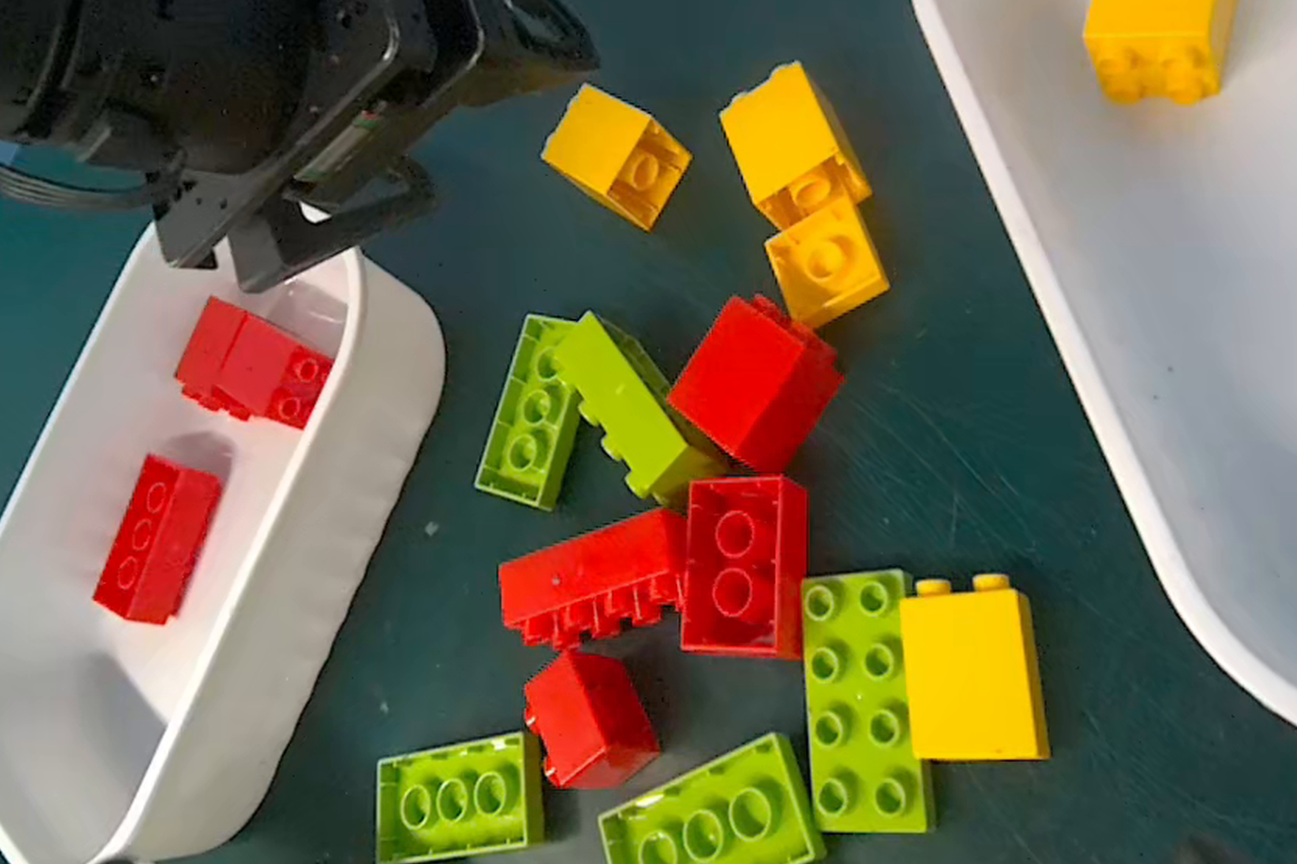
Q: To bring the yellow brick near (973,660) to the middle of the view, should the image content be dragged left or right?
A: left
Q: With 12 o'clock as straight ahead, which is closer to the direction of the yellow brick near (973,660) for a viewer in front of the camera looking back at it: 3 o'clock or 9 o'clock?
A: 9 o'clock
Q: In image coordinates where y increases downward, which object has the smaller y value: the yellow brick near (973,660) or the lime green lego near (713,835)?
A: the yellow brick
